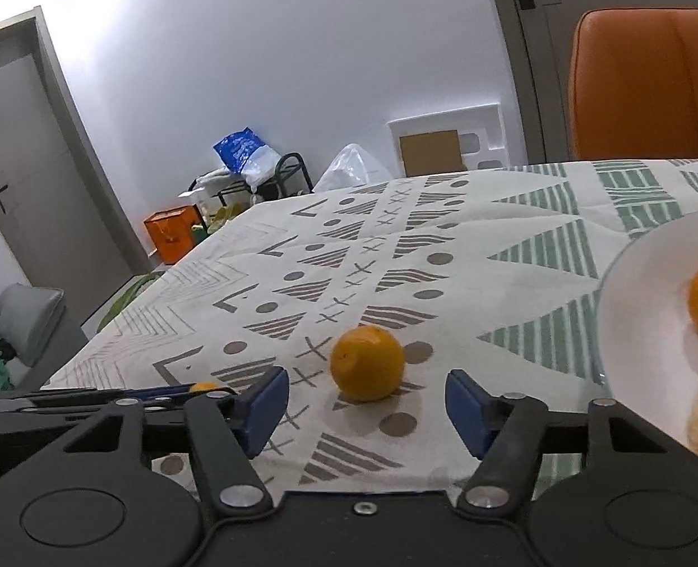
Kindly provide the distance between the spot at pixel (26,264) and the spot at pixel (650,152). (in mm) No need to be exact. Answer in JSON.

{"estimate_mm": 2771}

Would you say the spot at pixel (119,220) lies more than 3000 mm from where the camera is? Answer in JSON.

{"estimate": false}

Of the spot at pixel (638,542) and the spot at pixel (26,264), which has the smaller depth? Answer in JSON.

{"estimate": "spot at pixel (638,542)"}

